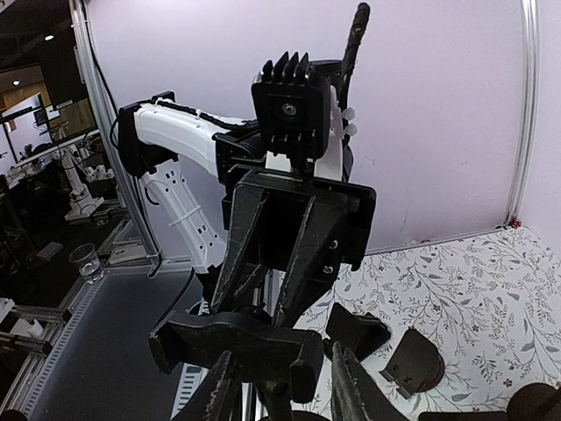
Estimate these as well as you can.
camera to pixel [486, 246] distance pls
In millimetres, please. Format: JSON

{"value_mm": 620}

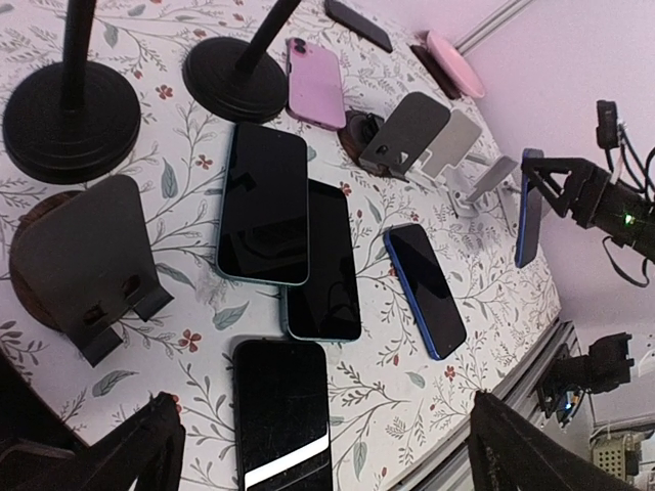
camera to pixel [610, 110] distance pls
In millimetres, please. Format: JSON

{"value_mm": 268}

